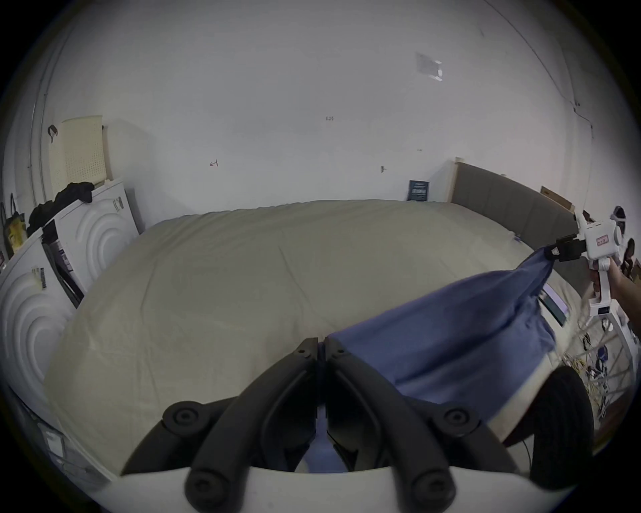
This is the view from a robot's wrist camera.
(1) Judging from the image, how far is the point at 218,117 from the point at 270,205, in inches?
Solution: 24.3 inches.
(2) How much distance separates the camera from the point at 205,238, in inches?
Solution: 25.7 inches.
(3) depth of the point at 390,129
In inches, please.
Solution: 37.6 inches.
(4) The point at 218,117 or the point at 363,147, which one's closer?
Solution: The point at 218,117.
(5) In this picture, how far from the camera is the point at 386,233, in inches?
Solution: 26.9 inches.
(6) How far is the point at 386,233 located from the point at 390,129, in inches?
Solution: 30.6 inches.
